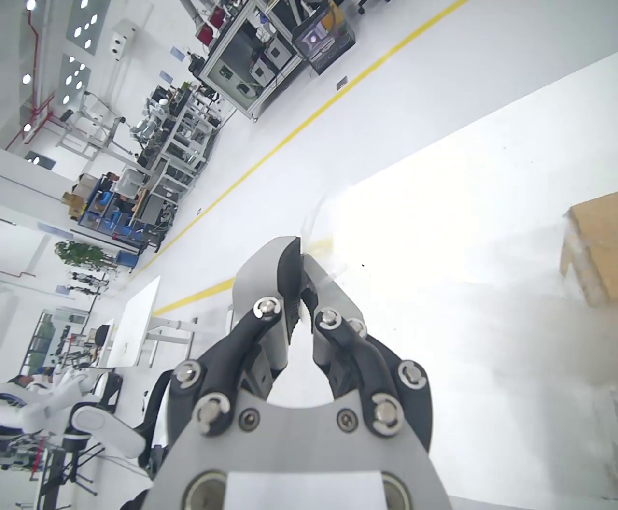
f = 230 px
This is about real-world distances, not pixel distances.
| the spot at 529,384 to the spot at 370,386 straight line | 0.35 metres |
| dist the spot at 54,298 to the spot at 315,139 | 7.29 metres |
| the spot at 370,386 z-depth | 0.07 metres |
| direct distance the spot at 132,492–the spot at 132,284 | 4.62 metres |
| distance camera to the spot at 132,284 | 5.51 metres |
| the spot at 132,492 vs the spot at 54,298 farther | the spot at 54,298 |
